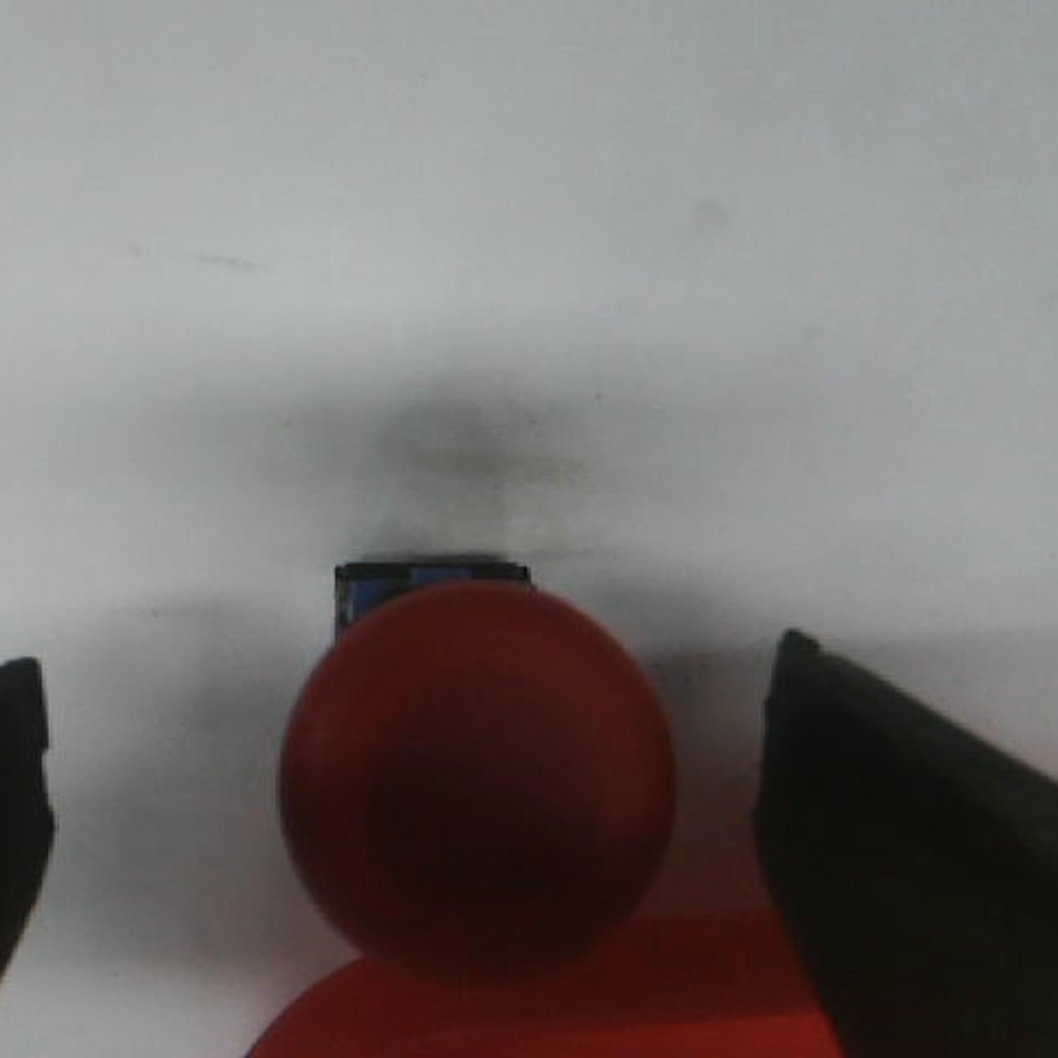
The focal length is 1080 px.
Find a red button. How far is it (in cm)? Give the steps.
Position in the image: (477, 776)
Edges: (477, 583), (477, 979)
Size in the image = 979 - 583 = 396 px
Actual size ~ 3.7 cm
Distance = focal length * actual size / size in the image = 1080 * 3.7 / 396 = 10.1 cm
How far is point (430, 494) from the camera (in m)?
0.182
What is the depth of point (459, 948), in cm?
10.1
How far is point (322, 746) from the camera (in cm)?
10.5
